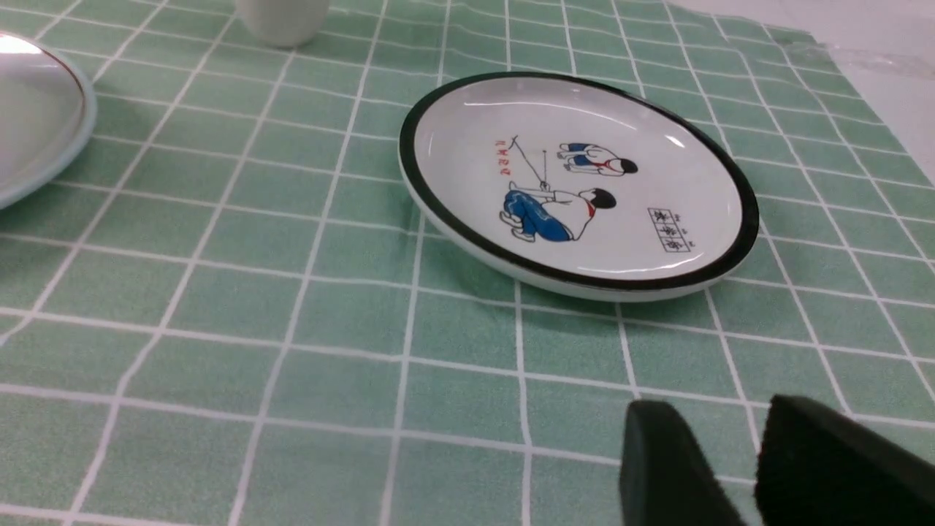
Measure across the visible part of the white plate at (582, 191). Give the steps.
True span: about 18.8 cm
Edge pixels: (401, 129), (751, 246)
Span in pixels = sqrt((751 - 401)^2 + (246 - 129)^2) = 369 px
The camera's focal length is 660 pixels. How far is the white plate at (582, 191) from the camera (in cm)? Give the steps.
Depth = focal length * true span / span in pixels = 660 * 18.8 / 369 = 33.6 cm
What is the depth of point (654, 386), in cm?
28.4
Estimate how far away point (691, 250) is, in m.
0.343
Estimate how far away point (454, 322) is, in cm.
29.1
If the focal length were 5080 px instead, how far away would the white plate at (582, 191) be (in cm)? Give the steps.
Depth = focal length * true span / span in pixels = 5080 * 18.8 / 369 = 258.8 cm
